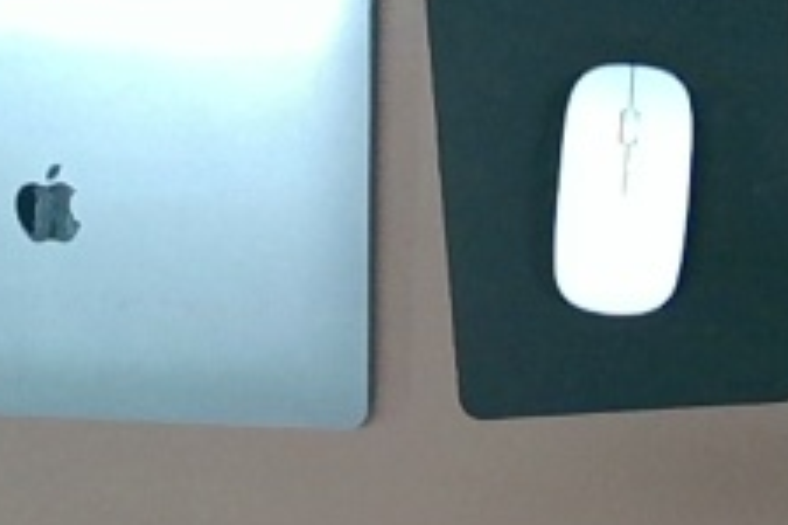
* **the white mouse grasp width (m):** 0.058
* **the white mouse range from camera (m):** 0.604
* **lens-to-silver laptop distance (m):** 0.631
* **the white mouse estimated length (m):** 0.112
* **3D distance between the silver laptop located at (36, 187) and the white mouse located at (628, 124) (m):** 0.276
